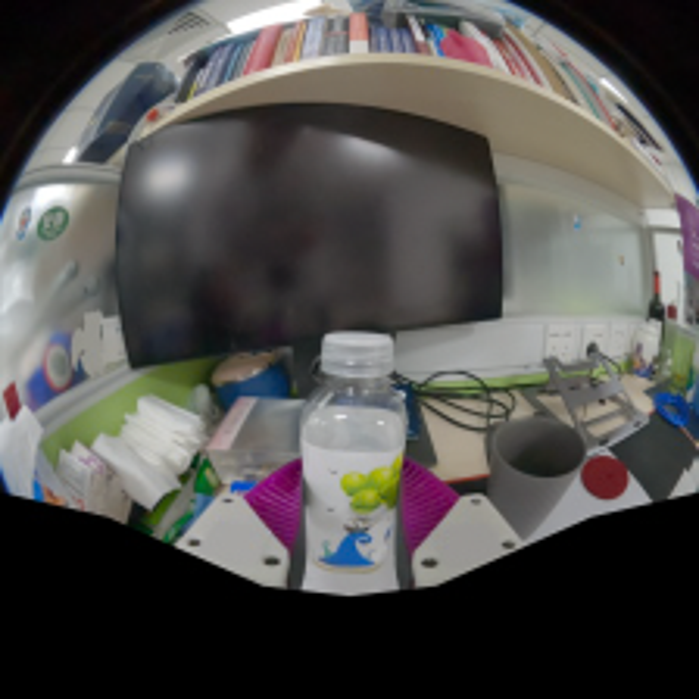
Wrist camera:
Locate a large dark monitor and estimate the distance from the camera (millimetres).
(x=329, y=213), 285 millimetres
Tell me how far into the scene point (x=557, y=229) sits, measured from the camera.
389 millimetres.
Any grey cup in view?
Yes.
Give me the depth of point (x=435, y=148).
287 millimetres.
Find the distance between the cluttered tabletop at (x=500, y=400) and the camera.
437 millimetres.
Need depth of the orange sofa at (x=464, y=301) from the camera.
I don't see an orange sofa.
